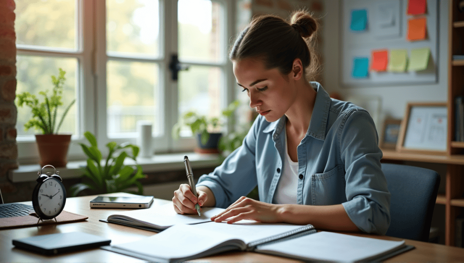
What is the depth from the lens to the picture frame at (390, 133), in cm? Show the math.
Edges: (393, 119), (387, 149)
Physical span across the view ≈ 22.4 cm
Span in the image = √((393 - 387)² + (149 - 119)²) = 31 px
Focal length ≈ 420 px
Depth = focal length · physical span / span in the image = 420 · 22.4 / 31 = 303.5 cm
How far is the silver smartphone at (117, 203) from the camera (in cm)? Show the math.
Edges: (89, 201), (152, 201)
Physical span across the view ≈ 22.2 cm
Span in the image = 152 - 89 = 63 px
Depth = focal length · physical span / span in the image = 420 · 22.2 / 63 = 148.0 cm
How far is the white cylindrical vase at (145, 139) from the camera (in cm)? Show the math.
Edges: (144, 120), (145, 157)
Physical span across the view ≈ 23.7 cm
Span in the image = √((145 - 144)² + (157 - 120)²) = 37 px
Depth = focal length · physical span / span in the image = 420 · 23.7 / 37 = 269.0 cm
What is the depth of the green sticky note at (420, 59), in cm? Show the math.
Edges: (418, 48), (418, 71)
Physical span across the view ≈ 15.7 cm
Span in the image = 71 - 48 = 23 px
Depth = focal length · physical span / span in the image = 420 · 15.7 / 23 = 286.7 cm
